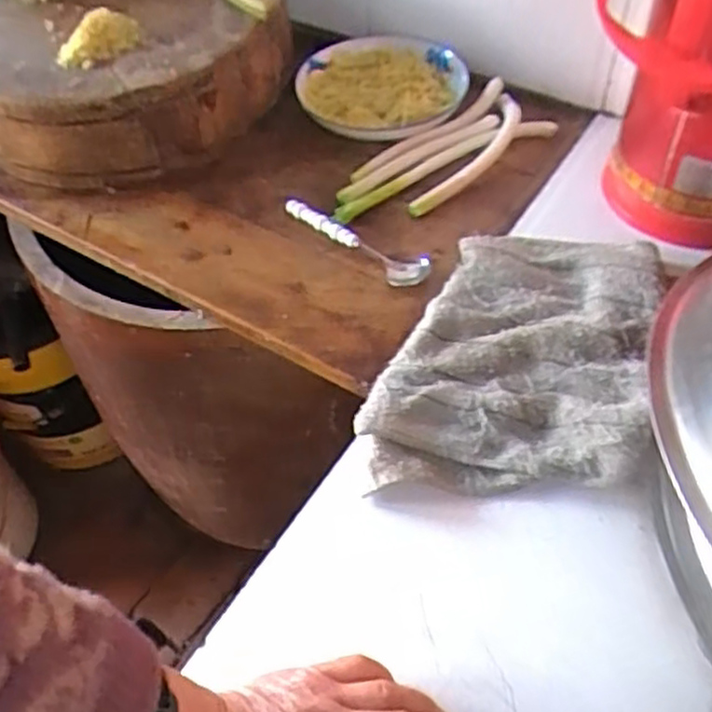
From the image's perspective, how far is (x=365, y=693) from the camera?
42.0 cm

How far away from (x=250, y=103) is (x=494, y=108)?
0.848 ft

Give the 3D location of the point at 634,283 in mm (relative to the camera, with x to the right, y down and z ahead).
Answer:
(228, -59, 608)

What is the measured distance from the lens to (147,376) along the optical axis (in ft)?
2.39

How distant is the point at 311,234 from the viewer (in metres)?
0.70

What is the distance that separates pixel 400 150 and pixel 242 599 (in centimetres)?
46.6

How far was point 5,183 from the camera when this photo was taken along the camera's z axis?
0.78 m

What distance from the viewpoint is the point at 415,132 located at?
2.487ft

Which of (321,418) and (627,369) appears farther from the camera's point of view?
(321,418)

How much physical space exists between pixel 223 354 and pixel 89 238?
17.2cm

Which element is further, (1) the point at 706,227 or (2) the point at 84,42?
(2) the point at 84,42

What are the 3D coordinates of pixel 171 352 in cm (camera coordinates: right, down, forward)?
(-17.1, -0.3, 69.0)

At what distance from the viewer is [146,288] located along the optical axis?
683 millimetres

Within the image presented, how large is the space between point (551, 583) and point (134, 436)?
53.9 cm

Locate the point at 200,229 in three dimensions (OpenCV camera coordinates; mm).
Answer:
(-148, -120, 705)

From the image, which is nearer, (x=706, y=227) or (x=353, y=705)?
(x=353, y=705)

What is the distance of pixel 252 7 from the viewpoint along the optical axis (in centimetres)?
77.6

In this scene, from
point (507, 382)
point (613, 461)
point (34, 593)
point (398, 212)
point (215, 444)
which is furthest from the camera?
point (215, 444)

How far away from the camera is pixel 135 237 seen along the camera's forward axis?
2.315 feet

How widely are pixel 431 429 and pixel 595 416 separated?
11.5 cm

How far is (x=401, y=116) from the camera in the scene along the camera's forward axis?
774mm

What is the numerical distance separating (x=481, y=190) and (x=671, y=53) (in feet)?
0.75

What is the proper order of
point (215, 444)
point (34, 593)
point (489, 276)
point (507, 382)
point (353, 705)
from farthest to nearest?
point (215, 444), point (489, 276), point (507, 382), point (353, 705), point (34, 593)
